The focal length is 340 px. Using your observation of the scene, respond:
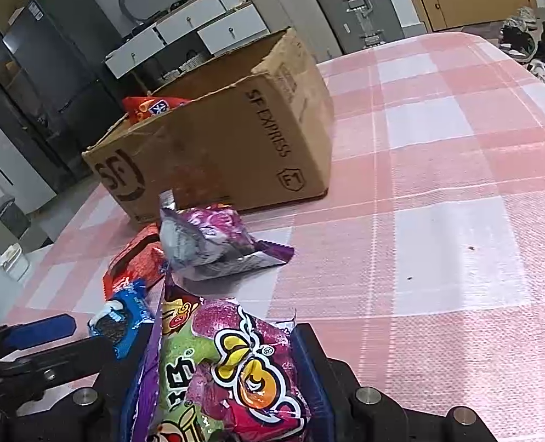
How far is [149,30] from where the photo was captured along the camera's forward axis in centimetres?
161.7

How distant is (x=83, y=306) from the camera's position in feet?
0.947

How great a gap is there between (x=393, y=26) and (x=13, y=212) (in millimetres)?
2310

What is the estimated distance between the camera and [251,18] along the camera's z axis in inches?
61.25

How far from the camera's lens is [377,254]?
187 mm

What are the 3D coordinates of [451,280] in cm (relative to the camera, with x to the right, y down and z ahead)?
(9.2, 2.8, 15.2)

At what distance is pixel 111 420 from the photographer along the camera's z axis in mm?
61

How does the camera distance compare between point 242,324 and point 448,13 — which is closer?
point 242,324

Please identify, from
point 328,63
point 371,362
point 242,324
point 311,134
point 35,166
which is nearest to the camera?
point 242,324

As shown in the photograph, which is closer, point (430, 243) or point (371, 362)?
point (371, 362)

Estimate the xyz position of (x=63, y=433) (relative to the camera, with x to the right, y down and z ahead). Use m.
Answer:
(-0.044, 0.046, 0.051)

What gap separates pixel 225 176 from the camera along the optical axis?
0.250 metres

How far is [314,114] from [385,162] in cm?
6.6

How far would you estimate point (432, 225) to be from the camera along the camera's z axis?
0.183 metres

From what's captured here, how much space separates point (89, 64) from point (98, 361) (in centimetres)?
223.0

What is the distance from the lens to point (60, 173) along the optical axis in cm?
260.6

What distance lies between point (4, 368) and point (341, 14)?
5.983 feet

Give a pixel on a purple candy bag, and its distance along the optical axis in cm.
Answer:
(226, 386), 9.0 cm
